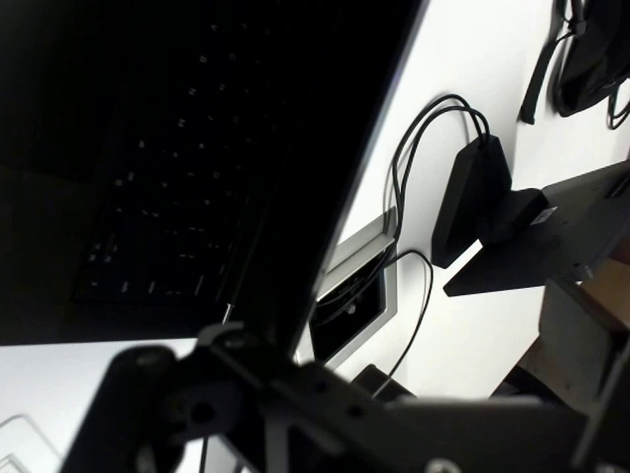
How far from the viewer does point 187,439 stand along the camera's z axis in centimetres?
11.4

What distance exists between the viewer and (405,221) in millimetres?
538

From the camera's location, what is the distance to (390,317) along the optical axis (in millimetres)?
590

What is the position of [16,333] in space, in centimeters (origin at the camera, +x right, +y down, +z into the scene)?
(-16.1, 5.2, 26.1)

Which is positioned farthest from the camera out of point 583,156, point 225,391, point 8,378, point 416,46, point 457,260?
point 583,156

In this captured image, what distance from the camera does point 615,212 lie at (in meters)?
0.473

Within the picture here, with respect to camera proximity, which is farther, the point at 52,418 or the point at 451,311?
the point at 451,311

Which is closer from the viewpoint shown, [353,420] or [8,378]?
[353,420]

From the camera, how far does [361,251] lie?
1.604ft

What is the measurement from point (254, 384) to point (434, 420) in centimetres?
3.6

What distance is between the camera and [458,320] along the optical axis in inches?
30.46

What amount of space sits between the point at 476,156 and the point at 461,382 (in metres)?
0.504

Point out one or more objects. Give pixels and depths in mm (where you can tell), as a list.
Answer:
- dark tablet stand (526, 216): 578 mm
- dark keyboard (179, 177)

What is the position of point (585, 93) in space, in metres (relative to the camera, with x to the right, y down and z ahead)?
(0.393, -0.207, 0.696)

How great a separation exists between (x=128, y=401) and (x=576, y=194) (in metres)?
0.593

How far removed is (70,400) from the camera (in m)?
0.311

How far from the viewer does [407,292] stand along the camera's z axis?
60.5cm

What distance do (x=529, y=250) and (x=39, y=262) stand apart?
0.457m
